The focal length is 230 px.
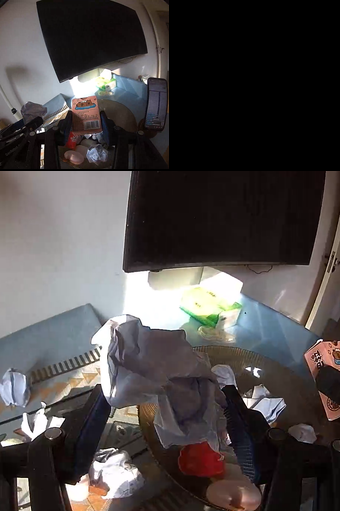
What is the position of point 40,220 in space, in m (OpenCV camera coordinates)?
(-0.208, -0.191, 0.287)

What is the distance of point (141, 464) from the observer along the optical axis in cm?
24.9

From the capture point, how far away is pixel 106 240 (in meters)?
0.39

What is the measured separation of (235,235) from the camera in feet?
1.49

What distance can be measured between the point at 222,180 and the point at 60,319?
0.41 meters

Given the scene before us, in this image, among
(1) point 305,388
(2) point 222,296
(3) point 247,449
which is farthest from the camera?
(2) point 222,296

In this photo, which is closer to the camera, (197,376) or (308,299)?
(197,376)

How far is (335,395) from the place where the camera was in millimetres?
122

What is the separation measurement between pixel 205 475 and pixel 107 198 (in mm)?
437

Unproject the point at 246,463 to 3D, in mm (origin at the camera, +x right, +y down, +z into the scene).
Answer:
(29, 47, 75)

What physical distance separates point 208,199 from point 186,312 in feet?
1.00

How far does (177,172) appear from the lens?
28.6 cm

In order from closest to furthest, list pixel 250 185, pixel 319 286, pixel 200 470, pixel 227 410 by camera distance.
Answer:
pixel 227 410
pixel 200 470
pixel 250 185
pixel 319 286

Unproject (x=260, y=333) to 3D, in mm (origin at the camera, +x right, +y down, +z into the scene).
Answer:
(227, -17, 545)

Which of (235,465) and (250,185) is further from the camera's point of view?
(250,185)

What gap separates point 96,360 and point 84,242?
0.698ft

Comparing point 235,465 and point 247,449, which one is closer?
point 247,449

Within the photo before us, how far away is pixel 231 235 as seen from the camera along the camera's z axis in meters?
0.45

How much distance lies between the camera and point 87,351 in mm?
402

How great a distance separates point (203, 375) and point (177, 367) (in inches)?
0.54

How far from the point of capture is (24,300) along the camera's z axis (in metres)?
0.34

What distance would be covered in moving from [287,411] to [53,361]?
388 millimetres

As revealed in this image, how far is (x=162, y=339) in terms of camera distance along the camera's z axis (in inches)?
4.64
